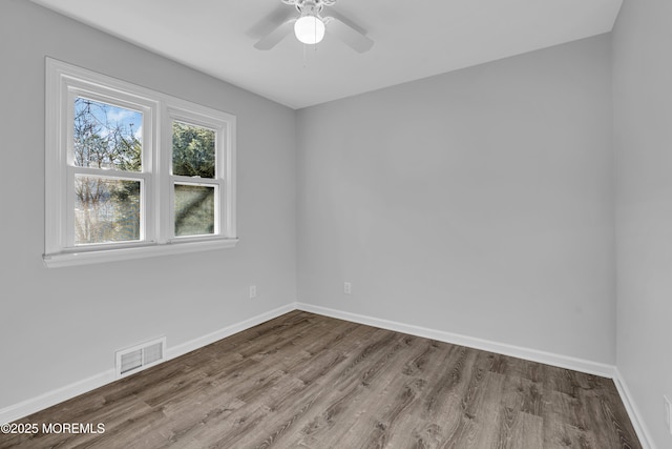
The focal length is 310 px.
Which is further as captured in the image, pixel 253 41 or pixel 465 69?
pixel 465 69

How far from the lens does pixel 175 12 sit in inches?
82.3

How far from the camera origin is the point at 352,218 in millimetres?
3658

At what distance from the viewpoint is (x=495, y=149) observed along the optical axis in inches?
110

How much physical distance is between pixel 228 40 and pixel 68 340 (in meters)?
2.44

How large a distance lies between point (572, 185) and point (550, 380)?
1500mm

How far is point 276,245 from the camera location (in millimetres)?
3852

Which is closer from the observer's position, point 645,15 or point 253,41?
point 645,15

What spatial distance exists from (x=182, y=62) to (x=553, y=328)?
12.8 ft

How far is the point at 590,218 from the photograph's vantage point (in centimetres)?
242

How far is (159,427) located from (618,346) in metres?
3.15

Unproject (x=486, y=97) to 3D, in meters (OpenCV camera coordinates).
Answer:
(1.35, -1.14, 2.83)

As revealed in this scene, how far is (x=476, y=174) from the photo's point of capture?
2898mm

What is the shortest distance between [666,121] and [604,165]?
3.52 ft

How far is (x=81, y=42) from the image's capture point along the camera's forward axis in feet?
7.22

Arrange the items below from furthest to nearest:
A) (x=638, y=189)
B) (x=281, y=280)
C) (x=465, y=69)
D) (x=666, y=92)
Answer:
(x=281, y=280)
(x=465, y=69)
(x=638, y=189)
(x=666, y=92)

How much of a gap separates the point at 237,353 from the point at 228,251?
1.00m

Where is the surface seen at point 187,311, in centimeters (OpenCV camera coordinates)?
(-136, 80, 288)

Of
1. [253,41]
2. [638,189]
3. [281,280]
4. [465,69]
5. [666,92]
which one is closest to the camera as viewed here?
[666,92]

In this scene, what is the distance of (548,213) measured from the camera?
258cm

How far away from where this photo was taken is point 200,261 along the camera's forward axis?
2992 mm

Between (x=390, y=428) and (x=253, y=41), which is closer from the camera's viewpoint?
(x=390, y=428)

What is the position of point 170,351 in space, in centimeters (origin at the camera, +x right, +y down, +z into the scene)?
(-144, 111, 274)
